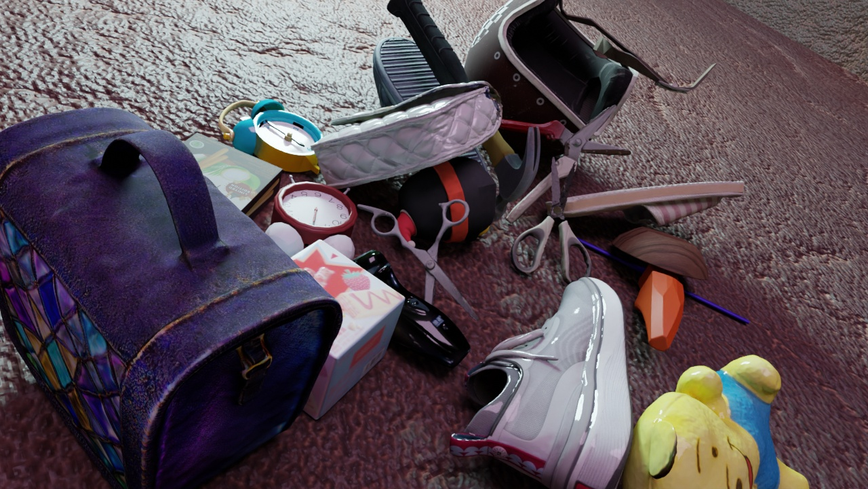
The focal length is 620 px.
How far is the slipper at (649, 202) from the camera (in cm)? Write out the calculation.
Opposite edges: (562, 211), (743, 193)
True span across the line of sight ≈ 23.6 cm
Span in the image = √((743 - 562)² + (211 - 193)²) = 182 px
Depth = focal length × true span / span in the image = 620 × 23.6 / 182 = 80.4 cm
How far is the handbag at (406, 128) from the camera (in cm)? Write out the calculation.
Opposite edges: (318, 165), (502, 106)
True span across the line of sight ≈ 21.3 cm
Span in the image = √((502 - 318)² + (165 - 106)²) = 193 px
Depth = focal length × true span / span in the image = 620 × 21.3 / 193 = 68.4 cm
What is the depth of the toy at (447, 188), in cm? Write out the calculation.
Opposite edges: (398, 200), (496, 200)
True span across the line of sight ≈ 10.7 cm
Span in the image = 496 - 398 = 98 px
Depth = focal length × true span / span in the image = 620 × 10.7 / 98 = 67.7 cm
